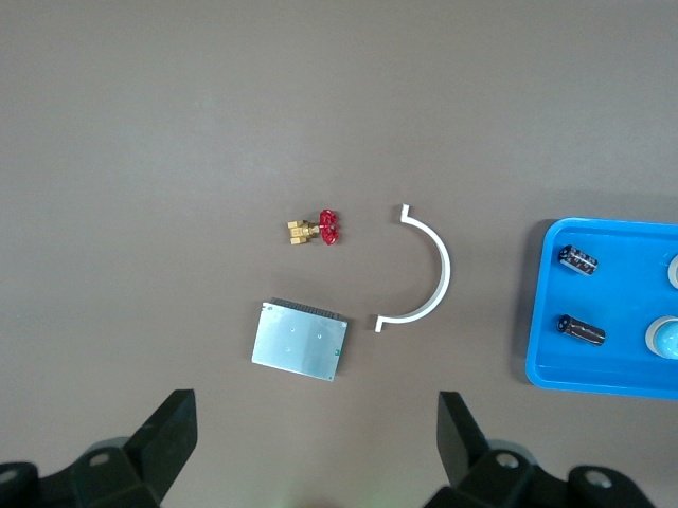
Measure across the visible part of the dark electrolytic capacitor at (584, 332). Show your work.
Physical span ≈ 7.0 cm
Edge pixels: (558, 321), (604, 340)
Apparent span = √((604 - 558)² + (340 - 321)²) = 50 px
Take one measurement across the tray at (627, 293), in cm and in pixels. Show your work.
Physical span ≈ 26.3 cm
Edge pixels: (600, 392), (614, 220)
Apparent span = √((614 - 600)² + (392 - 220)²) = 173 px
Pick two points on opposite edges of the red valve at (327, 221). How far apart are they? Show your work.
Physical span ≈ 5.0 cm
Edge pixels: (326, 209), (330, 244)
Apparent span = √((330 - 326)² + (244 - 209)²) = 35 px
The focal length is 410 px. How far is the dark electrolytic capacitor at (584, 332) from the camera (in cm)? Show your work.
Depth = focal length · physical span / apparent span = 410 · 7.0 / 50 = 57.4 cm
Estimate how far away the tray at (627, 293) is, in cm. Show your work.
Depth = focal length · physical span / apparent span = 410 · 26.3 / 173 = 62.3 cm
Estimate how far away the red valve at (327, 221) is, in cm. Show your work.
Depth = focal length · physical span / apparent span = 410 · 5.0 / 35 = 58.6 cm
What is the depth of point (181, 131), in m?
0.619
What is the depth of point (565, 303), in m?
0.632
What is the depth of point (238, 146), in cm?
61.9
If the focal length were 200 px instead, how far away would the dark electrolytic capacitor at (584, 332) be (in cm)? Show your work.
Depth = focal length · physical span / apparent span = 200 · 7.0 / 50 = 28.0 cm
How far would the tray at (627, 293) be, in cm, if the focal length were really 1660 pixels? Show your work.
Depth = focal length · physical span / apparent span = 1660 · 26.3 / 173 = 252.4 cm
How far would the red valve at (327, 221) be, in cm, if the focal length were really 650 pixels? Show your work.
Depth = focal length · physical span / apparent span = 650 · 5.0 / 35 = 92.9 cm
